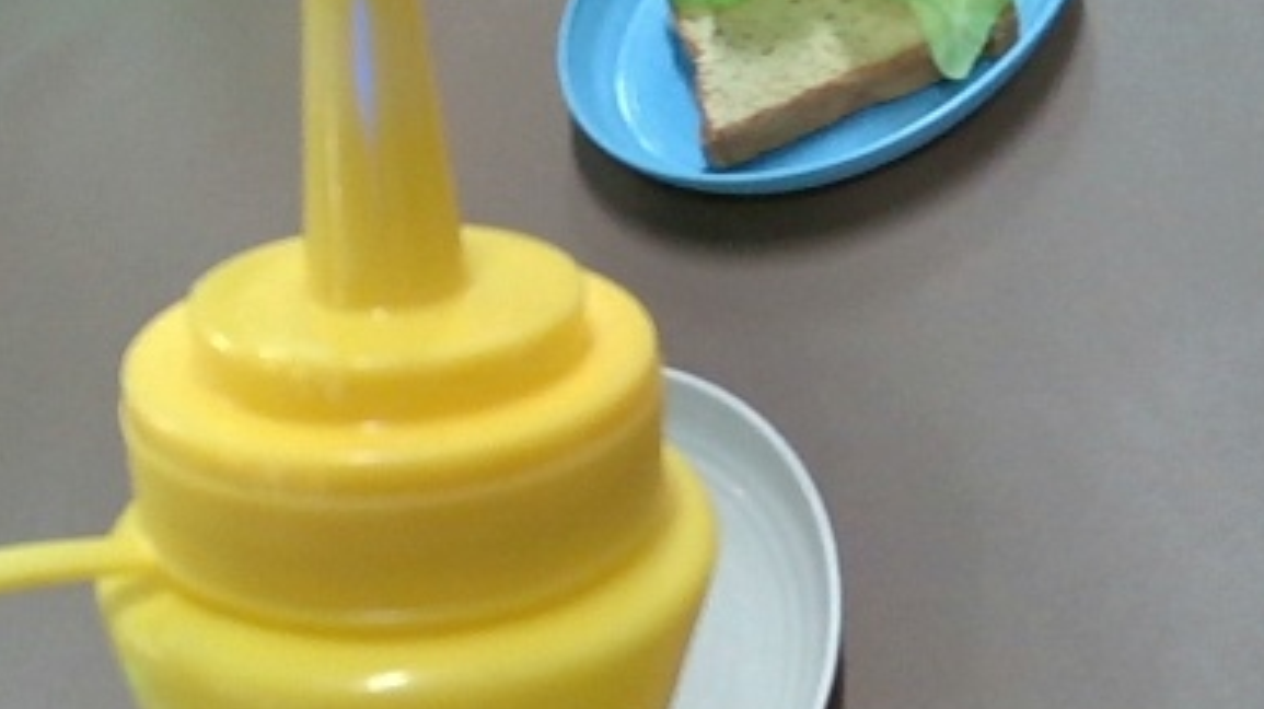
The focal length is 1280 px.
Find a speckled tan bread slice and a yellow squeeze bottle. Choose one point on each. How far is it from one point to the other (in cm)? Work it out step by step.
Speckled tan bread slice: pixel (819, 47), depth ≈ 45.6 cm
Yellow squeeze bottle: pixel (418, 516), depth ≈ 7.5 cm
Difference across the image ≈ 20.2 cm
Depth difference = 45.6 - 7.5 = 38.1 cm
Straight-line distance = √(difference across the image² + depth difference²) = √(20.2² + 38.1²) = 43.1 cm
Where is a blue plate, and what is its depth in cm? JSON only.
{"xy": [622, 67], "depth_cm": 50.8}
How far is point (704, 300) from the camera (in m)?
0.451
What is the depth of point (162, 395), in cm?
8.0
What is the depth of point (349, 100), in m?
0.075
